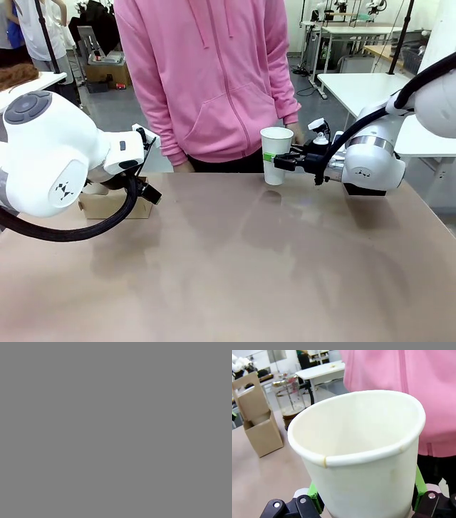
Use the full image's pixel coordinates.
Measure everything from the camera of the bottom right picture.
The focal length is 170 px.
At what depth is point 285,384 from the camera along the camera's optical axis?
1.489ft

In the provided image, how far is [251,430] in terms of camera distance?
0.42 m

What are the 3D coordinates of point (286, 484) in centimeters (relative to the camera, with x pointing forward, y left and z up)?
(34.9, 12.4, -10.8)

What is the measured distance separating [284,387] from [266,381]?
5.062 ft

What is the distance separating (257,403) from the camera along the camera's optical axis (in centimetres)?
48.9

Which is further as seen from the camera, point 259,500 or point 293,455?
point 293,455

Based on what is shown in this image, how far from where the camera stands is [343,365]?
1558 millimetres

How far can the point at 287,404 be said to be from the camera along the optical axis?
48.6cm

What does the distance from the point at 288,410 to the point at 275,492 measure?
0.25 m

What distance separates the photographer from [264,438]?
45.0 cm

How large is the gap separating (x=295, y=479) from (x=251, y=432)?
0.19 m

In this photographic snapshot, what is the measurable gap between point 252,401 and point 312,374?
1.10m

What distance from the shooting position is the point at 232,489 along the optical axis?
358 mm

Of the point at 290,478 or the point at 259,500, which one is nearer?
the point at 259,500

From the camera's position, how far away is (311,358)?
459.7 cm

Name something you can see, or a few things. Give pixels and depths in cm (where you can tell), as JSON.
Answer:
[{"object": "white paper cup", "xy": [361, 452]}, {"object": "person", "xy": [433, 365]}, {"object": "drink", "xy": [293, 411], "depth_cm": 49.2}]

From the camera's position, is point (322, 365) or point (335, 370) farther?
point (322, 365)

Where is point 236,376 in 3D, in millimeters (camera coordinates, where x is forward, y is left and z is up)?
(1804, 1350, 692)
